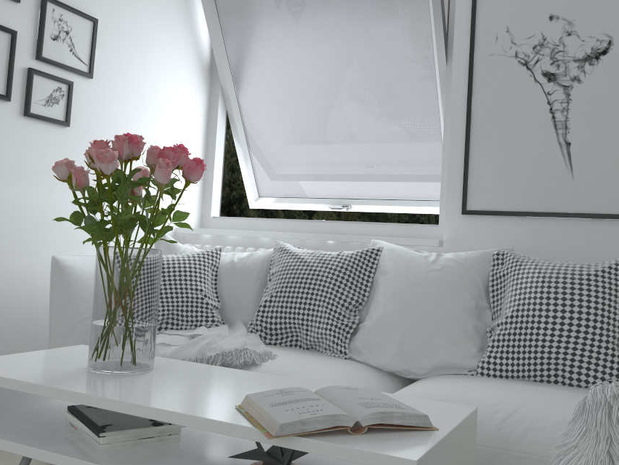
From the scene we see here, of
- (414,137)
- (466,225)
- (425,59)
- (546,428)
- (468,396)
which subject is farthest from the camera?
(414,137)

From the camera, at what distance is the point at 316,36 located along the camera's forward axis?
3.27 meters

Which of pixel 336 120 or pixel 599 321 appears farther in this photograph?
pixel 336 120

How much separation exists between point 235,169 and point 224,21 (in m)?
5.20

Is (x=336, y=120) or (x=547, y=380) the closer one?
(x=547, y=380)

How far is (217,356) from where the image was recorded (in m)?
2.15

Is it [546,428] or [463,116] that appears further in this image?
[463,116]

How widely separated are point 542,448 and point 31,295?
201 centimetres

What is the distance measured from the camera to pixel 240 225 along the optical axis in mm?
3498

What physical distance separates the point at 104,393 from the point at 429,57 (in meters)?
2.28

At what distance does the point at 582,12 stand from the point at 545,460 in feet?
6.14

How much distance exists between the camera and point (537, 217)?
8.74 feet

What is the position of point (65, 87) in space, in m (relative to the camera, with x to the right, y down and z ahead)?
(-1.03, -0.61, 2.73)

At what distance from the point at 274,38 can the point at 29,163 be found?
1.42 metres

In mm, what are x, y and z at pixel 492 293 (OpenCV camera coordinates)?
(663, 221, 2323)

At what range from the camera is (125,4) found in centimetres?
302

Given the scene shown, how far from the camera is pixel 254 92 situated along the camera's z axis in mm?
3580

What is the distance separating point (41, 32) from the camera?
2.60 m

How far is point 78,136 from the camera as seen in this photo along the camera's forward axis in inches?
111

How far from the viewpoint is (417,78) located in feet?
10.3

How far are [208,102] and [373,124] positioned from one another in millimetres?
956

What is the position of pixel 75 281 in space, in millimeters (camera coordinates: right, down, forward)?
(-889, 184, 2480)

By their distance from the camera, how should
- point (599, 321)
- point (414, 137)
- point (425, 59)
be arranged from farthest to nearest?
point (414, 137)
point (425, 59)
point (599, 321)
